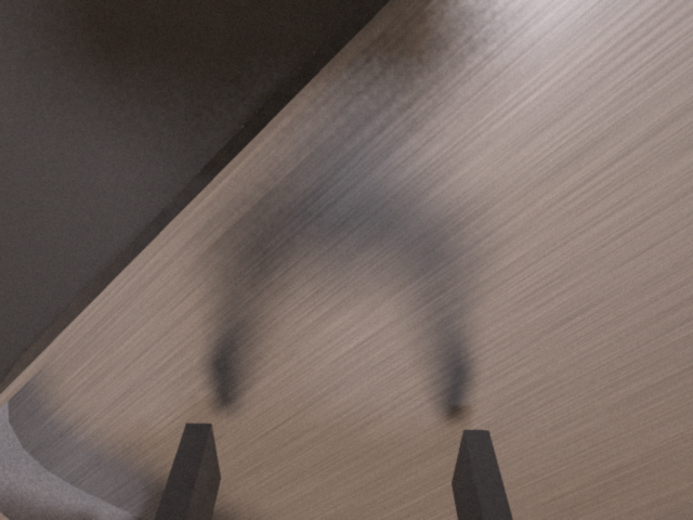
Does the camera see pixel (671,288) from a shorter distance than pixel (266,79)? no
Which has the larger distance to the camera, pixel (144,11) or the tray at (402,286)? the tray at (402,286)
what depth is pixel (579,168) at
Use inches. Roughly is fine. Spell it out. four inches
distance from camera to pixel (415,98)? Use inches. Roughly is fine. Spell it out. four inches
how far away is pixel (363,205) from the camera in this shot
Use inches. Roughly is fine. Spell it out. four inches
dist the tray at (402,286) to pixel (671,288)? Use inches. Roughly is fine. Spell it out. two inches
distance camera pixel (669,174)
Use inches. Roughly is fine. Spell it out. four inches
